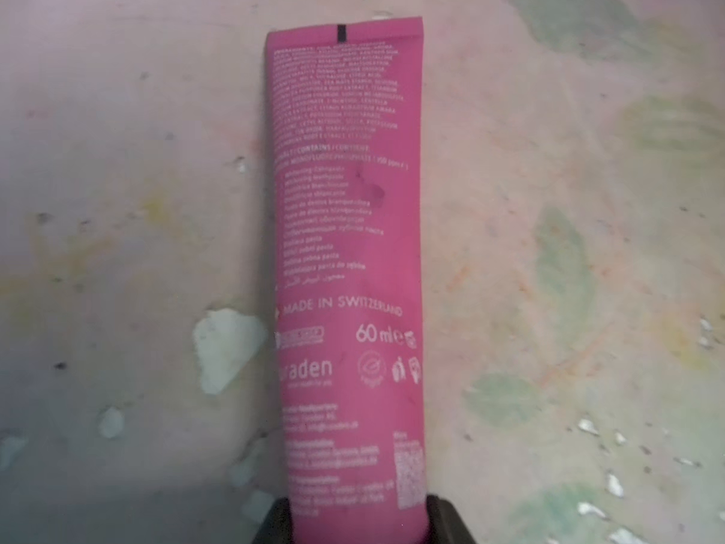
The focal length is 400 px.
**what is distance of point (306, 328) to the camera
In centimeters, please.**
8.7

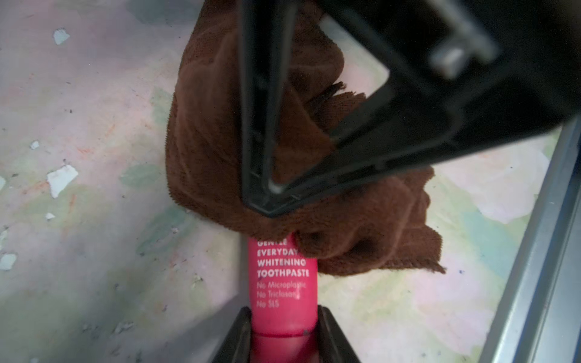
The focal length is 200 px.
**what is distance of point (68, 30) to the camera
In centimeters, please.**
12.9

